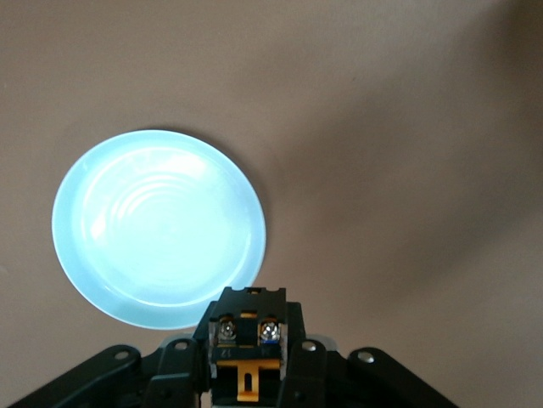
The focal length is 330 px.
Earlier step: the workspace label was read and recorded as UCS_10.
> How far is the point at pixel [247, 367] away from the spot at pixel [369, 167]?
It comes to 0.239 metres.
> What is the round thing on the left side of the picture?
A pale blue plate or shallow dish
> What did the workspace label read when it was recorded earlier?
The workspace label was recorded as UCS_10.
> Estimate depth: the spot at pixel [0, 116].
Looks like 0.275 metres.
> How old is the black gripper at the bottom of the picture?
I can't tell how old the gripper is from a photo.
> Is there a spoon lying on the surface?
No, there isn't
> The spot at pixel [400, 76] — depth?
0.293 metres.
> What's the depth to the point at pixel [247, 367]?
Its depth is about 0.115 metres.
